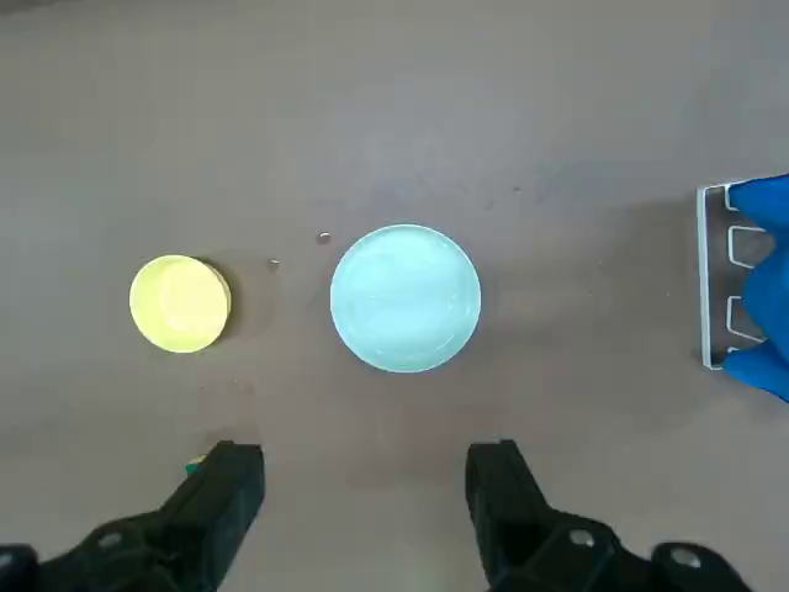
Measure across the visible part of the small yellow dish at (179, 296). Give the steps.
Physical size ≈ 11.8 cm
Edge pixels: (179, 255), (179, 352)
Size in pixels = 352 − 255 = 97 px
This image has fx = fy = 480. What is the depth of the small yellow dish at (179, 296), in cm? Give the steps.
Depth = focal length × physical size ÷ size in pixels = 480 × 11.8 ÷ 97 = 58.4 cm
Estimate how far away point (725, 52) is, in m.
0.537
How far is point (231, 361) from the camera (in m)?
0.625
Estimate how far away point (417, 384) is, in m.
0.621
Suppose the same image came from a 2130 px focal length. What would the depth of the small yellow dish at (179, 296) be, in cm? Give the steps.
Depth = focal length × physical size ÷ size in pixels = 2130 × 11.8 ÷ 97 = 259.1 cm
